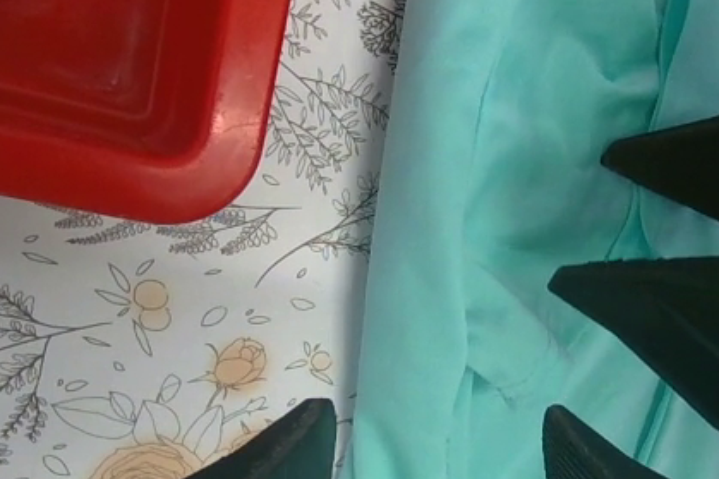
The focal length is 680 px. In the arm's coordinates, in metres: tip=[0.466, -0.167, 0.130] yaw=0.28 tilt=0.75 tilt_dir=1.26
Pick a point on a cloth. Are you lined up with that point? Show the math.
Cloth: pixel (565, 36)
Where the gripper would land if lowered vertically: (297, 313)
Error right in the image ≈ 0.101 m
Error up in the image ≈ 0.097 m
Image right, in the arm's axes = (cos(yaw), sin(yaw)) = (cos(0.28), sin(0.28)) = (0.961, 0.276)
Image up, in the arm's axes = (-sin(yaw), cos(yaw)) = (-0.276, 0.961)
Move = error right × image right + error up × image up = 0.101 × (0.961, 0.276) + 0.097 × (-0.276, 0.961) = (0.070, 0.121) m
New position = tip + move = (0.466, -0.167) + (0.070, 0.121) = (0.536, -0.046) m
Distance to move = √(0.070² + 0.121²) = 0.140 m
Lined up (within 0.02 m)? 0.140 ≥ 0.02, so no
